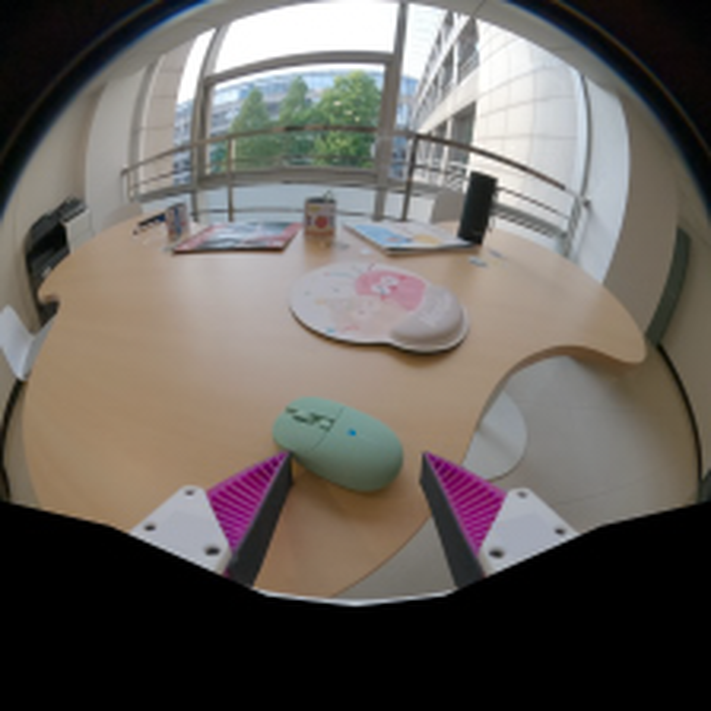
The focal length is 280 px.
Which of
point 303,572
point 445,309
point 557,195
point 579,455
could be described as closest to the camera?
point 303,572

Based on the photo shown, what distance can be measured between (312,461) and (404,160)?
1915mm

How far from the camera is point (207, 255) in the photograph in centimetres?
48.3

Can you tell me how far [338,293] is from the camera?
38.3 centimetres

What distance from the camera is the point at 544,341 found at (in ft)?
1.18

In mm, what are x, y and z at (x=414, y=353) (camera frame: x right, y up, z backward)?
(65, 1, -308)

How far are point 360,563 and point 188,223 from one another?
85.4 cm

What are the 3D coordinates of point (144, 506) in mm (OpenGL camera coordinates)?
(-169, -121, -143)

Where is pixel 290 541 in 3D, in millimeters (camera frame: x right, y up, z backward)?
(-45, -127, -153)

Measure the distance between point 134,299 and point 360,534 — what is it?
47.9 cm

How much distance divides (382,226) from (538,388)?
140.0 cm

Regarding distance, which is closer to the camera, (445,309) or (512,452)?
(445,309)

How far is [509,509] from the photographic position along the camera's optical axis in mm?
84

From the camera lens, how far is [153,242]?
56.8cm

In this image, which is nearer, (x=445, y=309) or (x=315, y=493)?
(x=315, y=493)

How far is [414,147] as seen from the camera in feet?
4.50

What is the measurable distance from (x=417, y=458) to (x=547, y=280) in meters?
0.64

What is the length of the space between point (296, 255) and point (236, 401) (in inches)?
13.27

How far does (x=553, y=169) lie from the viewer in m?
1.48

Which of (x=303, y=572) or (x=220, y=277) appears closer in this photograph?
(x=303, y=572)

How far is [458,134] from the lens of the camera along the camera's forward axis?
1.38 m

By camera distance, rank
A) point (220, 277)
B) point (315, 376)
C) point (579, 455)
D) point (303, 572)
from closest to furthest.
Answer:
point (303, 572) < point (315, 376) < point (220, 277) < point (579, 455)

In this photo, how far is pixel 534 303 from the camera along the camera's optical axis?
0.46 metres
